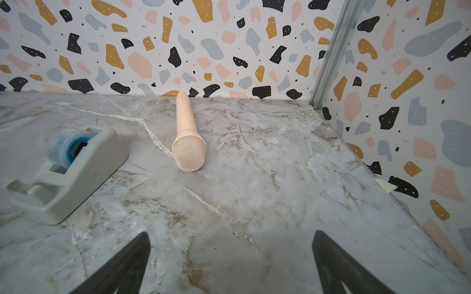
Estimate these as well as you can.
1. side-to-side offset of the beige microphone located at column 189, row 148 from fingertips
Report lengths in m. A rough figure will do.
It's 0.06 meters left.
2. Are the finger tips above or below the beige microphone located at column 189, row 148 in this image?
In the image, the finger tips are below the beige microphone located at column 189, row 148.
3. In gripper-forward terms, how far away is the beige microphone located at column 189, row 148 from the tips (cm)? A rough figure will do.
Still 14 centimeters.
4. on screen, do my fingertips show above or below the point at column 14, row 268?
In the camera image, the fingertips are above the point at column 14, row 268.
